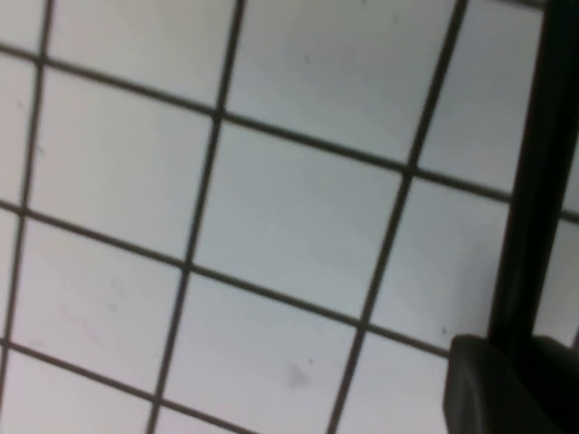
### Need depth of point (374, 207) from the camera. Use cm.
15.3 centimeters

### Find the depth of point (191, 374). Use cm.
17.6 centimeters

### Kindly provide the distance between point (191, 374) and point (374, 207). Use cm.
7.9 centimeters

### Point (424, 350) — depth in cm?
15.7 centimeters

